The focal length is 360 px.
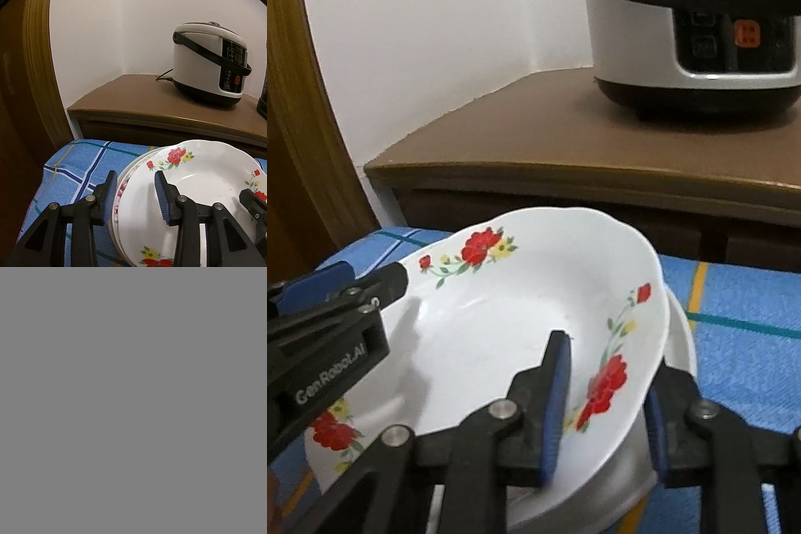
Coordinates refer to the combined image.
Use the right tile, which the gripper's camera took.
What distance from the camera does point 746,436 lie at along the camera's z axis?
2.36 inches

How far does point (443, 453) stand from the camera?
0.073m

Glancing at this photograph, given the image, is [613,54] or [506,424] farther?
[613,54]

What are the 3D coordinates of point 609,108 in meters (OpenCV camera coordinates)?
(0.071, -0.160, 0.325)

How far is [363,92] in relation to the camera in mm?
338

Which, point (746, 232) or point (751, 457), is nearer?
point (751, 457)

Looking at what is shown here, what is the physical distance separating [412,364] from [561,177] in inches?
6.20

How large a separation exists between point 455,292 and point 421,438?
122mm

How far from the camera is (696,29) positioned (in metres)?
0.185

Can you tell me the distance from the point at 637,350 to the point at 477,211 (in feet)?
0.787

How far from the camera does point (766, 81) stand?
19.2cm

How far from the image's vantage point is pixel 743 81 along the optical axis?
0.640 ft

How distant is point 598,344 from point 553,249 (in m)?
0.061

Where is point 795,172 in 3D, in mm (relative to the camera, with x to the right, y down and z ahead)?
(161, -60, 171)

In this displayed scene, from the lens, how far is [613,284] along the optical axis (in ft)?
0.460

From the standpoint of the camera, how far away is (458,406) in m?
0.147
